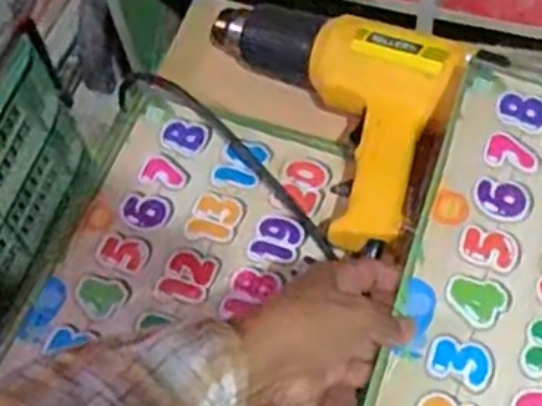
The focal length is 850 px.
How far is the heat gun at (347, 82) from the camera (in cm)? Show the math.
Opposite edges: (217, 46), (471, 47)
Physical size ≈ 19.4 cm
Size in the image = √((471 - 217)² + (47 - 46)²) = 254 px
Distance from the camera = focal length × physical size / size in the image = 850 × 19.4 / 254 = 64.9 cm
